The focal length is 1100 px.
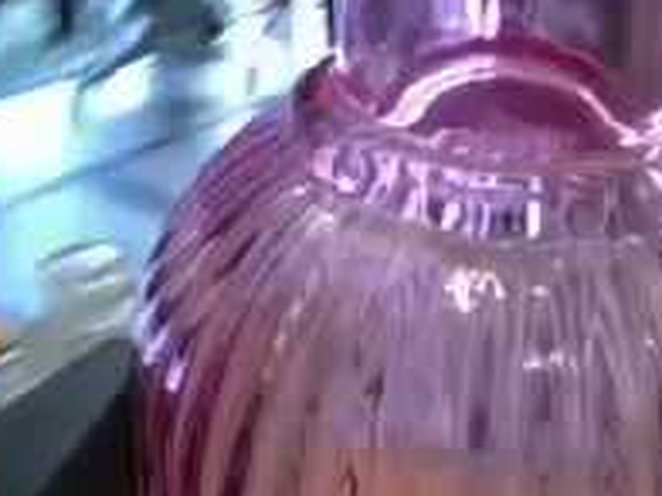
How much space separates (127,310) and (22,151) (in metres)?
3.433

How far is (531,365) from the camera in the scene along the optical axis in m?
0.080

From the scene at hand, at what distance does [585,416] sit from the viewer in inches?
3.14

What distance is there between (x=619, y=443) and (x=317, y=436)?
0.072 ft

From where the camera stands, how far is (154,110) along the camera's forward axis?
377.3 centimetres

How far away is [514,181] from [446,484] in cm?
2.3

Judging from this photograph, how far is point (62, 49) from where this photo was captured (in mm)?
3896

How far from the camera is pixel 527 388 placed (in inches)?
3.15

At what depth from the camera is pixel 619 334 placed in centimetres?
8.1

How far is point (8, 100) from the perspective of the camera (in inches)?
153.63

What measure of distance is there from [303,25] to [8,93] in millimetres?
1067

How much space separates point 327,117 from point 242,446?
2.7cm

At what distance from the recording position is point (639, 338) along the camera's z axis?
81 millimetres

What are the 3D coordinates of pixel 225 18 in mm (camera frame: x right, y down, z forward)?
(-367, -810, 3856)

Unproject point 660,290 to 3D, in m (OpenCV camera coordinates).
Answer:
(0.025, 0.003, 0.082)

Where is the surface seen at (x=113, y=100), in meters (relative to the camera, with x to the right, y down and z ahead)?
(-0.770, -0.530, 3.926)

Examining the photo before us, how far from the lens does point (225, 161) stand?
3.89 inches

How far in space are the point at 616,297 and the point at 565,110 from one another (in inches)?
0.57
